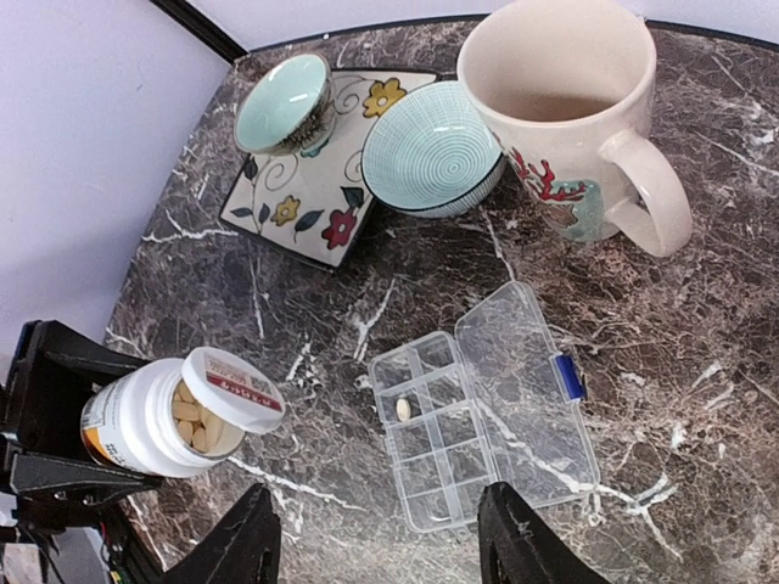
Can you tell how far the floral tray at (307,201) is from the camera?
1: 75 centimeters 2: 143 centimeters 3: 39 centimeters 4: 273 centimeters
3: 39 centimeters
up or down, tool frame, gripper line to the patterned mug at (555,73), how far
1: 11 centimeters down 2: 11 centimeters up
2: 11 centimeters up
Would you need to slide right to line up with the lid at (223,382)?
1: Yes 2: No
2: No
